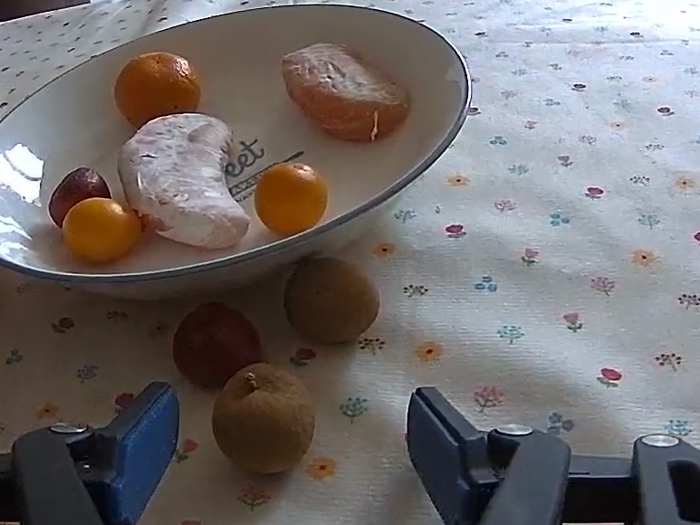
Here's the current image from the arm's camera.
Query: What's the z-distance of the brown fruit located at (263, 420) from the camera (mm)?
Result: 162 mm
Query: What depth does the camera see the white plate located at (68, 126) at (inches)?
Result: 12.4 in
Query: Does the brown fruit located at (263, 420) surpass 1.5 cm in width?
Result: yes
